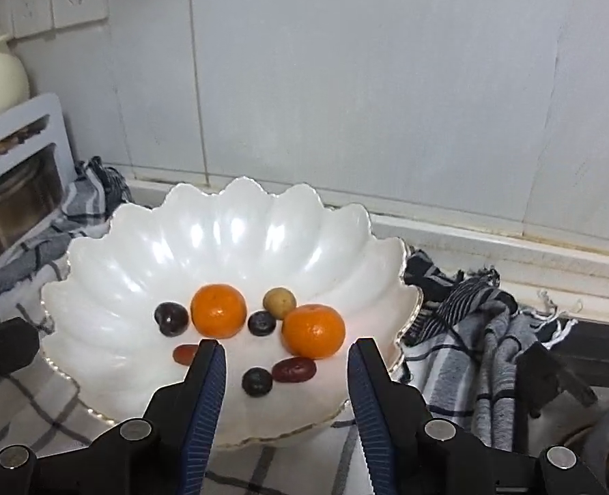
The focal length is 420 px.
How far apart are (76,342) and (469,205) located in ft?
1.197

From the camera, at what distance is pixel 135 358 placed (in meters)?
0.304

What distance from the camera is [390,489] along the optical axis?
72mm

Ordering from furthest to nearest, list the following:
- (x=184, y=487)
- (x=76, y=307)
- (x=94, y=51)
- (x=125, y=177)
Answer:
(x=125, y=177) → (x=94, y=51) → (x=76, y=307) → (x=184, y=487)

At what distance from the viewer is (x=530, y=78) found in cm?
30.1

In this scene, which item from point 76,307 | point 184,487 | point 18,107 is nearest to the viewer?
point 184,487

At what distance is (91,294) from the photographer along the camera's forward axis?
0.319 metres

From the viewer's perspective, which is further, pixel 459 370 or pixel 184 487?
pixel 459 370

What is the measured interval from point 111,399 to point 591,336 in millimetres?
398

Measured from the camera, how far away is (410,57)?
325 millimetres

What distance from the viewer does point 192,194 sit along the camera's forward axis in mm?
404

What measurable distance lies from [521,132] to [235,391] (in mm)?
322

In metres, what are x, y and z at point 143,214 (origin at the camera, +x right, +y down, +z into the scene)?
(-0.153, -0.031, 0.381)

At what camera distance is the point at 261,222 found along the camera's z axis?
1.351 feet

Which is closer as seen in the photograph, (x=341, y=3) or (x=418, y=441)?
(x=418, y=441)

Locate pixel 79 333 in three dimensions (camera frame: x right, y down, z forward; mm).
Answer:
(-170, 66, 282)

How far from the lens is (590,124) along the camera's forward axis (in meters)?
0.303

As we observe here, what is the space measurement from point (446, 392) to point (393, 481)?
0.769 feet

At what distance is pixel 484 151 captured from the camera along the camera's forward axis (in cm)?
35.3

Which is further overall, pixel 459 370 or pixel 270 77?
pixel 270 77

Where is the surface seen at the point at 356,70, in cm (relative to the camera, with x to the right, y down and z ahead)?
(4.7, -15.5, 34.6)

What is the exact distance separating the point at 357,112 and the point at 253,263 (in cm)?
17.3

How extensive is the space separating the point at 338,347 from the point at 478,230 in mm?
199
